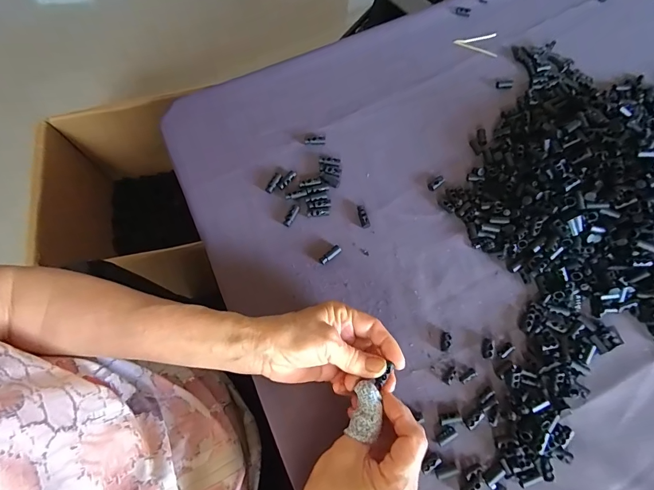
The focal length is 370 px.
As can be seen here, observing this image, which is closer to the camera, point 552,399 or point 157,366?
point 552,399

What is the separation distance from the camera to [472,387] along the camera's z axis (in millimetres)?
335

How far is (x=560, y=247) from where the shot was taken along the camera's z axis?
0.356 m

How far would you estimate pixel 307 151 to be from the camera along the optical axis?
43.3 cm

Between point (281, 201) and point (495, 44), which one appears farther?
point (495, 44)

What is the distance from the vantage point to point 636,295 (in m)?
0.355

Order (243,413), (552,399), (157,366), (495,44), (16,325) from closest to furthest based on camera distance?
1. (16,325)
2. (552,399)
3. (157,366)
4. (243,413)
5. (495,44)

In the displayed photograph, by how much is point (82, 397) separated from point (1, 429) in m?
0.065

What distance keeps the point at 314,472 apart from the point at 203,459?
11.1 cm

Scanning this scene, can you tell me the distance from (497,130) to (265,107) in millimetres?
277

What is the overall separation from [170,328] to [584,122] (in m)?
0.451

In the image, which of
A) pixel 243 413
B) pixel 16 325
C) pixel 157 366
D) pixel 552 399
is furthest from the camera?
pixel 243 413

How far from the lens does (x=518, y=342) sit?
1.143ft

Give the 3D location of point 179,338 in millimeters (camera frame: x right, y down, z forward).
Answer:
(-117, 74, 292)

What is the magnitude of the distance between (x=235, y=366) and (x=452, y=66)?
1.468 ft

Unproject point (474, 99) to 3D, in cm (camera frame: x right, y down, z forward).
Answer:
(18.2, -18.0, 45.6)

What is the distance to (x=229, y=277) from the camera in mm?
371

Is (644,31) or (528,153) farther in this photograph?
(644,31)

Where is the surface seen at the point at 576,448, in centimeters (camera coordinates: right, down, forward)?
(21.1, 17.2, 31.3)

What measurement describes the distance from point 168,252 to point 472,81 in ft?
1.751

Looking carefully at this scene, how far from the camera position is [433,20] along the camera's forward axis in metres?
0.511

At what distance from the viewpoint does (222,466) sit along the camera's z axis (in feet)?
1.056

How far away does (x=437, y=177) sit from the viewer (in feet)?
1.358
